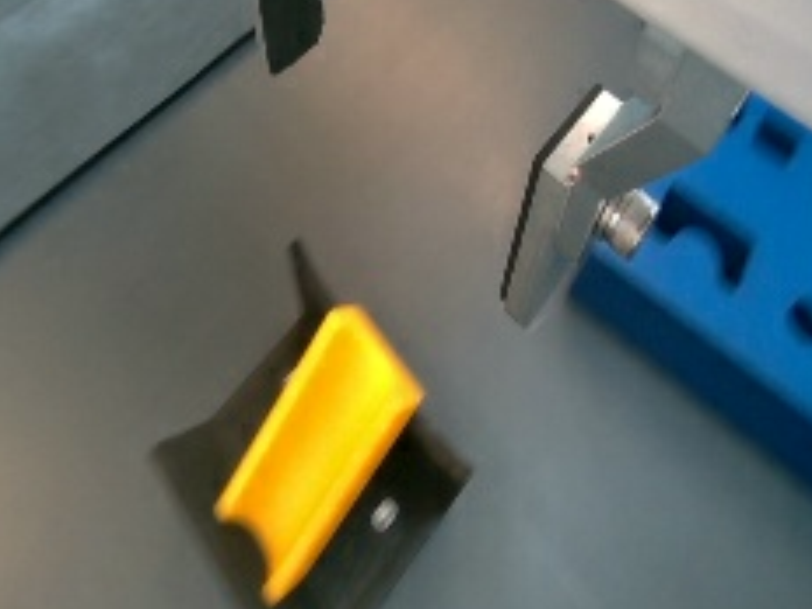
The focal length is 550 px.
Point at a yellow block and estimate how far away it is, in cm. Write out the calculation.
Pixel: (341, 411)
Endpoints: (267, 424), (363, 488)
Span in the image = √((363 - 267)² + (488 - 424)²) = 115 px
Real span ≈ 5.1 cm
Depth = focal length · real span / span in the image = 550 · 5.1 / 115 = 24.4 cm
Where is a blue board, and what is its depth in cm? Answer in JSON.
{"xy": [729, 288], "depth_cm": 30.9}
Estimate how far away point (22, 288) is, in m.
0.345
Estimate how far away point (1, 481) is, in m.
0.304
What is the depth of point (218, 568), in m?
0.257
